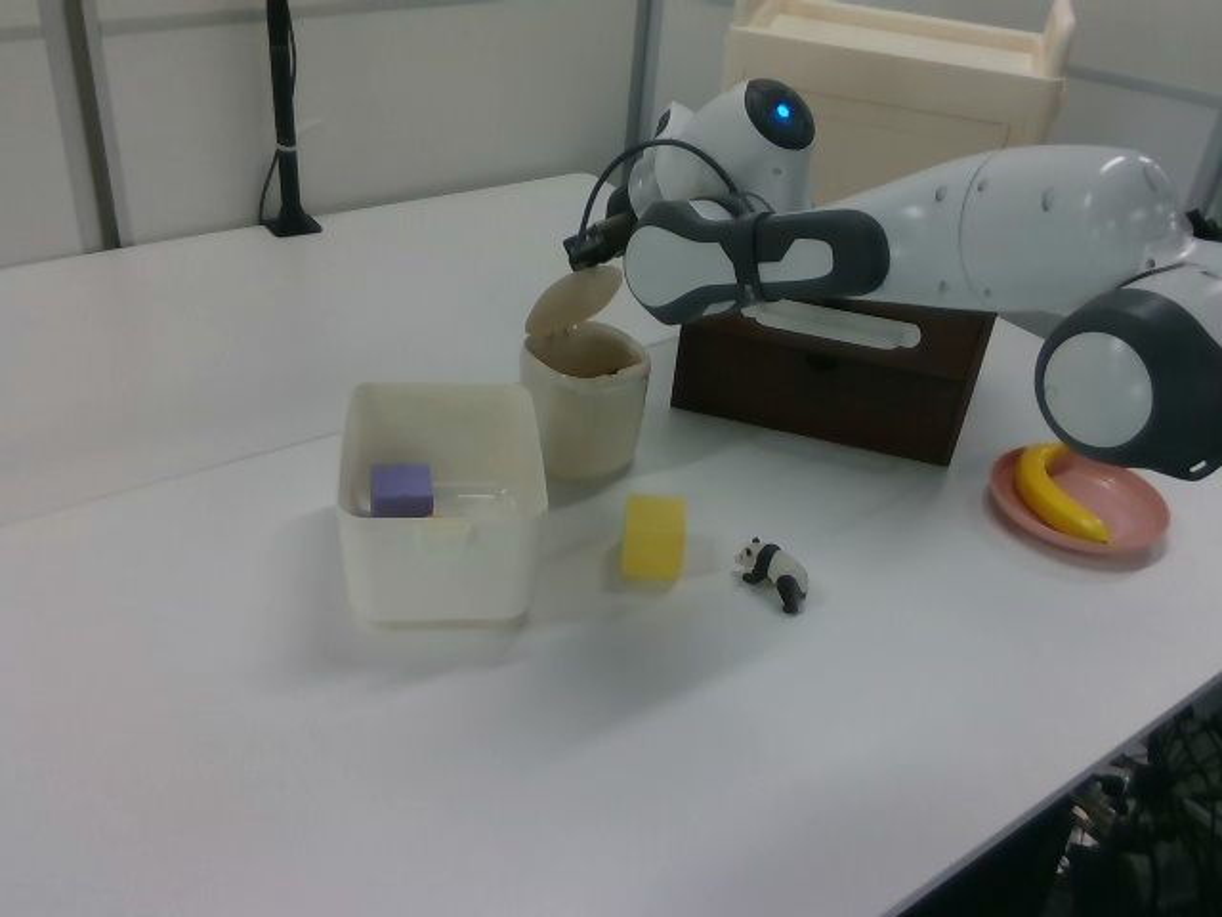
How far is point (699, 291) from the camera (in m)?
0.916
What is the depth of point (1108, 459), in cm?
67.3
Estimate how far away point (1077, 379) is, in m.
0.659
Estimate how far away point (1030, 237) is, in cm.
72.9
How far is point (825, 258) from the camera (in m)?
0.823
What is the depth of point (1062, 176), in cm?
71.9
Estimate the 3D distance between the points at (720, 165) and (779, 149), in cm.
5.5
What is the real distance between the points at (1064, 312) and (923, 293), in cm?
9.6
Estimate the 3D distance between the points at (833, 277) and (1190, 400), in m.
0.266
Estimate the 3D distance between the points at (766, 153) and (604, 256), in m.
0.279
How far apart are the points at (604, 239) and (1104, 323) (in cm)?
57.9
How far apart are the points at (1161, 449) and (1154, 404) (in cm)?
3.0
